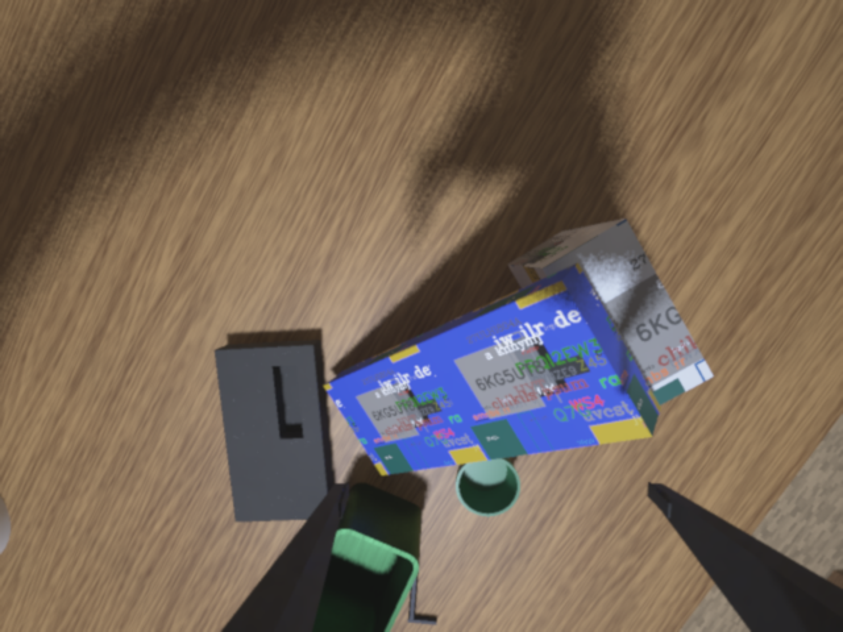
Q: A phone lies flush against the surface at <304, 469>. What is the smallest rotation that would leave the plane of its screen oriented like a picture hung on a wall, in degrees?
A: 90
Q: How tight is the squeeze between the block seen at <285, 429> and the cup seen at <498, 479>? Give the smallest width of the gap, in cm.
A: 10.0
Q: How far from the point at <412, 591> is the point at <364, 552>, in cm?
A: 5.2
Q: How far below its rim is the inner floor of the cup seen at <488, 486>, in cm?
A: 2.5
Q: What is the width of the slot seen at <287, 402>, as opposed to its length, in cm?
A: 1.8
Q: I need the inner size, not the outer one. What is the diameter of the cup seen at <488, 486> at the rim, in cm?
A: 4.3
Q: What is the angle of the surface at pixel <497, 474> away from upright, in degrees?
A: 89
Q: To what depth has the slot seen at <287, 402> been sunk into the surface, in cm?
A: 1.6
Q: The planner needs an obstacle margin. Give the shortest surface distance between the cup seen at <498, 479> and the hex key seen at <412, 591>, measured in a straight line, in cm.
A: 7.1
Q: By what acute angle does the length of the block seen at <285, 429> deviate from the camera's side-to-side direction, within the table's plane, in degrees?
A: 86
